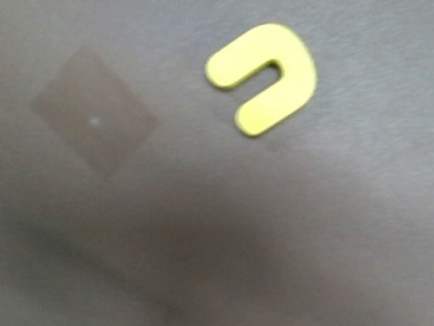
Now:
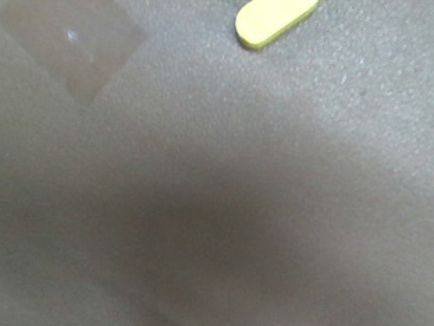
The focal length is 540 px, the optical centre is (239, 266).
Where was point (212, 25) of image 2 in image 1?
[216, 115]
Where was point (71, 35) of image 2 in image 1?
[94, 121]
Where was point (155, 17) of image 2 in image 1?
[167, 107]
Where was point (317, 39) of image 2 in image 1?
[308, 129]
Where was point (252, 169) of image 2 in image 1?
[250, 238]
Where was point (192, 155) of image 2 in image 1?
[197, 224]
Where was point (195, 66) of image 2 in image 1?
[201, 149]
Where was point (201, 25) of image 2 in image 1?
[207, 115]
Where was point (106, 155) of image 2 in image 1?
[122, 223]
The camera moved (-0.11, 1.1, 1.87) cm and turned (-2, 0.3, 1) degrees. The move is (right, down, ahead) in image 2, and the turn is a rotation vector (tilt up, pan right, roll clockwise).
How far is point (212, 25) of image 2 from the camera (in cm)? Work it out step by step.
Same point in image 1: (216, 115)
Lens distortion: small
Without the rotation = (216, 115) rotated by (2, -0.3, -1) degrees = (210, 95)
Shift in y = 95 - 25 = 70 px
Pixels from centre = 95 - 266 = -171 px
Depth = (focal length * move down - pixels from centre * move ahead) / shift = (540 * 1.1 - (-171) * 1.87) / 70 = (594 - (-319.77)) / 70 = 913.77 / 70 = 13.1 cm
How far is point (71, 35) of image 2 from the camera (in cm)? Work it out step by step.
Same point in image 1: (94, 121)
Lens distortion: small
Without the rotation = (94, 121) rotated by (2, -0.3, -1) degrees = (87, 103)
Shift in y = 103 - 35 = 68 px
Pixels from centre = 103 - 266 = -163 px
Depth = (focal length * move down - pixels from centre * move ahead) / shift = (540 * 1.1 - (-163) * 1.87) / 68 = (594 - (-304.81)) / 68 = 898.81 / 68 = 13.2 cm
